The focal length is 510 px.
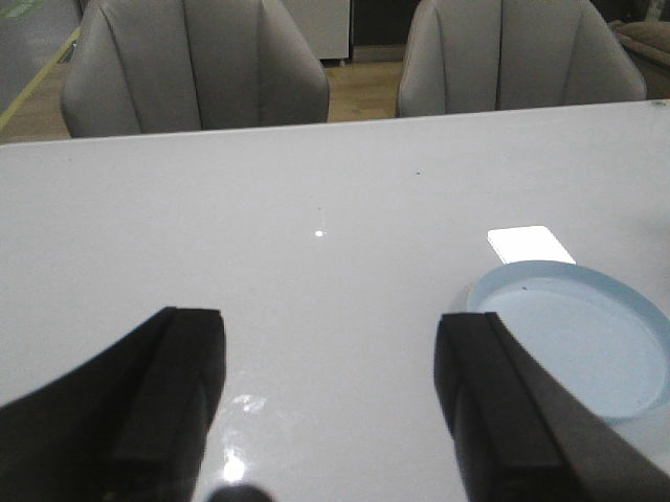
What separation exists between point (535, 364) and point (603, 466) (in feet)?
0.085

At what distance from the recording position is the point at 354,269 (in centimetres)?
55.3

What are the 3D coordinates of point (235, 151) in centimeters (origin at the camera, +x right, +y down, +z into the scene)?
(-15.1, -11.5, 76.7)

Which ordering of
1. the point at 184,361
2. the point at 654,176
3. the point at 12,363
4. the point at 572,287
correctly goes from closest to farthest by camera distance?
1. the point at 184,361
2. the point at 12,363
3. the point at 572,287
4. the point at 654,176

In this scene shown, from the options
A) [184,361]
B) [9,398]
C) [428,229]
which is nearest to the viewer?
[184,361]

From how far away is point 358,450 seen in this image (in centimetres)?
38.6

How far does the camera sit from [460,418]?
0.305ft

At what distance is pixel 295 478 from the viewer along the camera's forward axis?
36.8 centimetres

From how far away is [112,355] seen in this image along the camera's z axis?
89 mm

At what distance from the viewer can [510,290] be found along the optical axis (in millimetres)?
530

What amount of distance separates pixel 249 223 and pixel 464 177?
30.5 cm

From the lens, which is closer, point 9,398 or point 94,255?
point 9,398

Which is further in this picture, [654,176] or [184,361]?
[654,176]

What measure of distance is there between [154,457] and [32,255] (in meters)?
0.579

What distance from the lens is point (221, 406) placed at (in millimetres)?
414

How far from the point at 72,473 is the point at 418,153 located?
732 mm

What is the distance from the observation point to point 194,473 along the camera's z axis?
90 mm

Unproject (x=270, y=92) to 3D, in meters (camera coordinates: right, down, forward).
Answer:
(-0.132, -0.274, 1.042)

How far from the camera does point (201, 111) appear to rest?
108.5cm

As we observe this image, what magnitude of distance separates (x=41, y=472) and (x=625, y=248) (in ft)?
2.106

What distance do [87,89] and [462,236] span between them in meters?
0.711

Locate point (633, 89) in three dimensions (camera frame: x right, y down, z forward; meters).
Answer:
(0.551, -0.256, 0.957)

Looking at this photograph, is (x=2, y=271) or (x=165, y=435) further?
(x=2, y=271)
